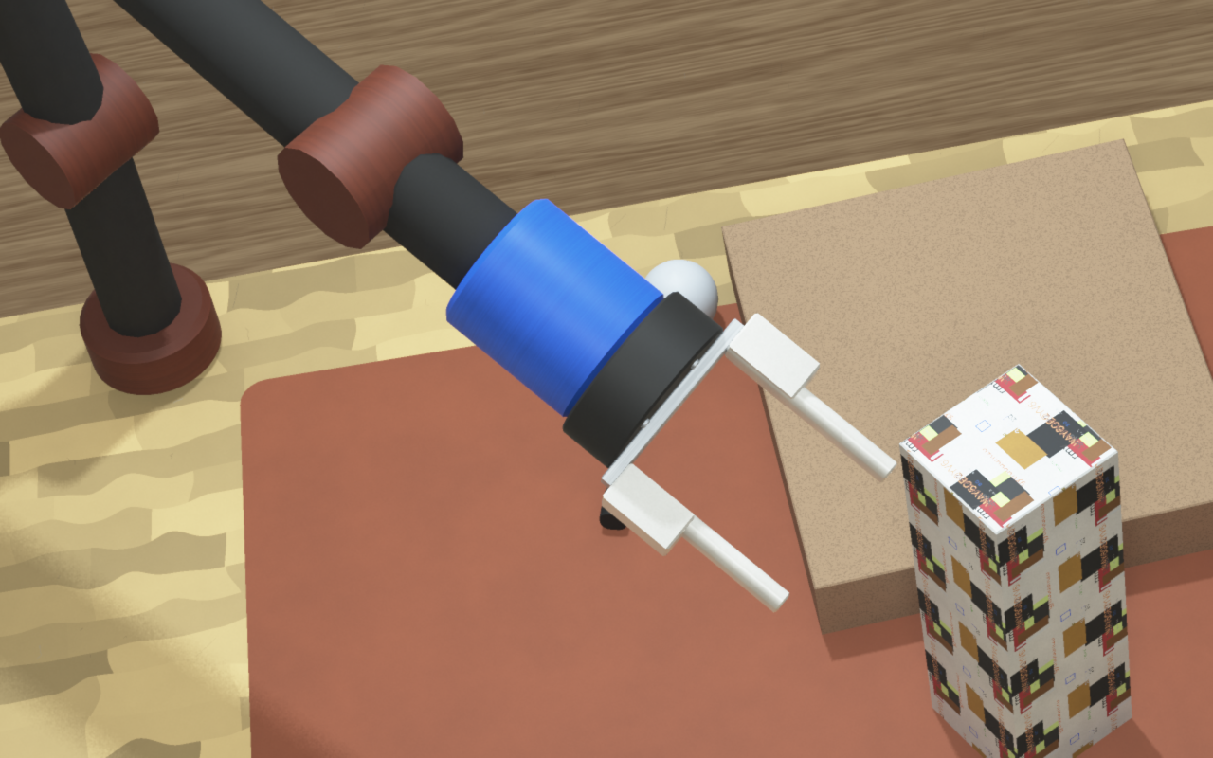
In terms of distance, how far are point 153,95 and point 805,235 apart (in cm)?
120.3

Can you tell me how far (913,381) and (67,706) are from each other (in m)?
0.467

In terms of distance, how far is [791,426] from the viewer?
1863mm

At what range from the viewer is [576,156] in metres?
2.920

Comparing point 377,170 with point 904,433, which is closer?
point 377,170

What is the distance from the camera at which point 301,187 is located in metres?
1.597

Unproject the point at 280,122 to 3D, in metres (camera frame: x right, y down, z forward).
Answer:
(-0.144, -0.113, 1.600)

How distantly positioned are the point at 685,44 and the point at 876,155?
210mm

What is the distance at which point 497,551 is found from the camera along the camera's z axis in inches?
74.36

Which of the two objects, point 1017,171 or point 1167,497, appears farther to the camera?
point 1017,171

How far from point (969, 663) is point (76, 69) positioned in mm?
545

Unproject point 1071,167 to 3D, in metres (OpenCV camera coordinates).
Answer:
(0.251, -0.114, 1.951)

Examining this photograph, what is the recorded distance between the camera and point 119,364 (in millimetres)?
1972

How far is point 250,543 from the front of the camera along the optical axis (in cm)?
191.6

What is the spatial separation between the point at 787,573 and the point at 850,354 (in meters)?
0.123

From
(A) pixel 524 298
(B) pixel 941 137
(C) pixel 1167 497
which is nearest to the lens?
(A) pixel 524 298

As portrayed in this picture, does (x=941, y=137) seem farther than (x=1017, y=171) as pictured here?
Yes

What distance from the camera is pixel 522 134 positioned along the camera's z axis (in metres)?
2.945

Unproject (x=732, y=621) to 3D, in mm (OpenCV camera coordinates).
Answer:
(64, 123, 1839)

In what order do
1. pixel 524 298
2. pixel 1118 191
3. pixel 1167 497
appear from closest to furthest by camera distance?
pixel 524 298 < pixel 1167 497 < pixel 1118 191

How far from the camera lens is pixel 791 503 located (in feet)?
6.038

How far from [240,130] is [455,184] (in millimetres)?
1436

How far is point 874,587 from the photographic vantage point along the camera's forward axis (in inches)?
70.97
